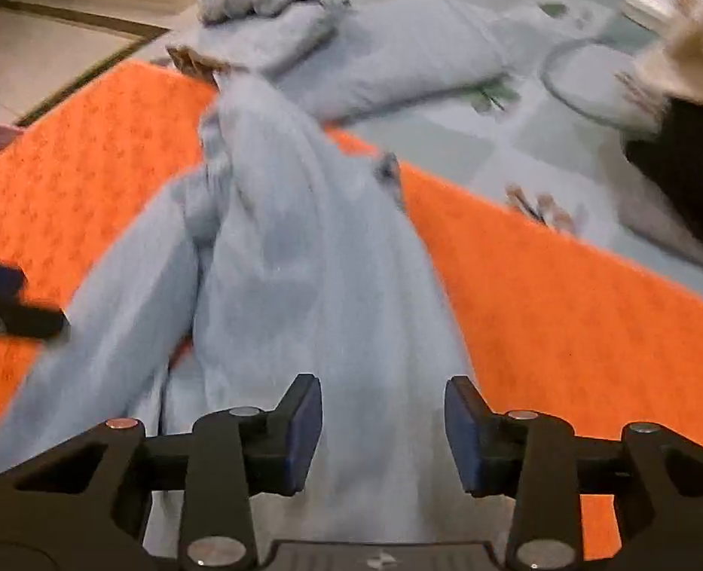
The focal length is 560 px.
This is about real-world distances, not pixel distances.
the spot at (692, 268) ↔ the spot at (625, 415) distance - 12 centimeters
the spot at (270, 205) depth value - 25 centimeters
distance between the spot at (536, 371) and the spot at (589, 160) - 18 centimeters
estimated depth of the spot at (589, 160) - 37 centimeters
